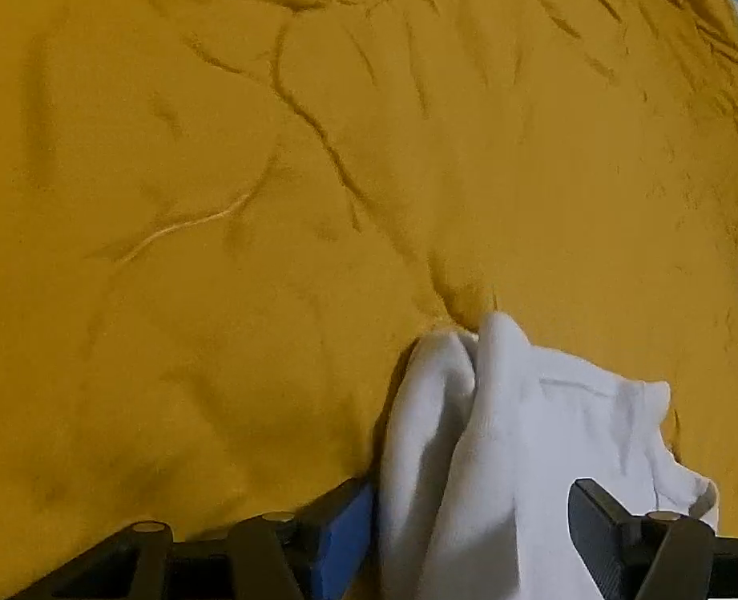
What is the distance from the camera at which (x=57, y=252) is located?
0.319 feet

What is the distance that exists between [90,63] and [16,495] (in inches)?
3.23

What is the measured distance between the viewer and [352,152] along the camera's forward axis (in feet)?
0.57

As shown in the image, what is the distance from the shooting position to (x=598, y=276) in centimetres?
32.8

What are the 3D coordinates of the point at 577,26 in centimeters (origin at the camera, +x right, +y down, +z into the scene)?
(18.2, -25.8, 49.4)

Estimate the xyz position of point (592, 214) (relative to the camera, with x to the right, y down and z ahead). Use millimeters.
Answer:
(136, -54, 350)

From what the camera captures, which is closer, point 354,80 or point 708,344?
point 354,80

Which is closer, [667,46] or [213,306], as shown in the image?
[213,306]

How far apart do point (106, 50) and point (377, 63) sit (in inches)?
4.22

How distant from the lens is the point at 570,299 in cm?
28.4

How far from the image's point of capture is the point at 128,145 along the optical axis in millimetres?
113

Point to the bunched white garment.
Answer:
(467, 456)

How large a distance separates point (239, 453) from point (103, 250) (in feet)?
0.16

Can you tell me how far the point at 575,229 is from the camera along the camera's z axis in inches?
12.45

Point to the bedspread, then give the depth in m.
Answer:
(147, 134), 0.117 m

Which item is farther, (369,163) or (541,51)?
(541,51)

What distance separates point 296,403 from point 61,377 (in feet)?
0.19

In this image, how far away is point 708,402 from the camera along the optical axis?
1.648 feet

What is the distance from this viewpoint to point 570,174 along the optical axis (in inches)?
13.15
